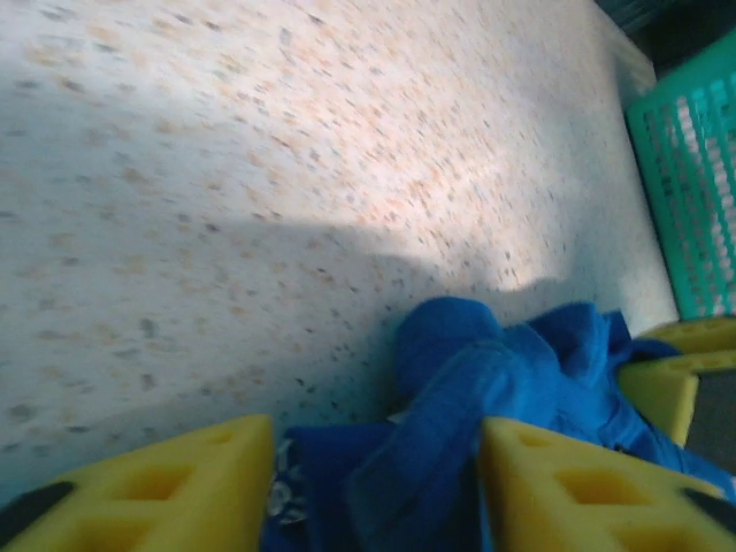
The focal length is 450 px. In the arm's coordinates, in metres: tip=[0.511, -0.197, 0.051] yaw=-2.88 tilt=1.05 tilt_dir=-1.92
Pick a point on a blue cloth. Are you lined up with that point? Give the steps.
Blue cloth: pixel (389, 488)
Spot straight below the gripper: (374, 439)
Gap right in the picture ≈ -0.006 m (measured parallel to the ground, though from here the point appears right of the landing spot)
Gap up in the picture ≈ -0.008 m
Picture right, in the arm's axes = (cos(yaw), sin(yaw)) = (cos(-2.88), sin(-2.88)) = (-0.966, -0.259)
Picture up, in the arm's axes = (-sin(yaw), cos(yaw)) = (0.259, -0.966)
Move = gap right * picture right + gap up * picture up = -0.006 * (-0.966, -0.259) + (-0.008) * (0.259, -0.966) = (0.004, 0.009) m
Goal = tip + move = (0.511, -0.197) + (0.004, 0.009) = (0.515, -0.188) m
Length of the move = sqrt(0.004^2 + 0.009^2) = 0.010 m
Lined up (within 0.02 m)? 0.010 < 0.02, so yes
